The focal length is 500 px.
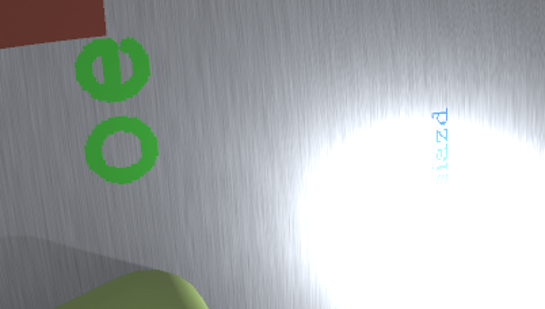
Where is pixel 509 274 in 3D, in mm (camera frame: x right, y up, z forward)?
(109, -52, 208)

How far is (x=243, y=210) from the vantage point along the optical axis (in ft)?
0.504

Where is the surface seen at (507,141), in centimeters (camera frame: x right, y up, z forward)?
(9.8, 0.6, 19.4)

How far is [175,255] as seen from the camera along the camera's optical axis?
0.484 ft

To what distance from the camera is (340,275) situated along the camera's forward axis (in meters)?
0.171

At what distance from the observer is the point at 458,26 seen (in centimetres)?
17.7

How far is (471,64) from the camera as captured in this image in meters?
0.181

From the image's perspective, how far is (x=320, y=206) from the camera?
0.164 m

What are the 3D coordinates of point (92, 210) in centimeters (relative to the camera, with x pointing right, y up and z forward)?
(-5.1, -1.6, 13.6)

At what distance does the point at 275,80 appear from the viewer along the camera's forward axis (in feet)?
0.498

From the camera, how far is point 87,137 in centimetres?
13.3

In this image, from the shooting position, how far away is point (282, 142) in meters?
0.155
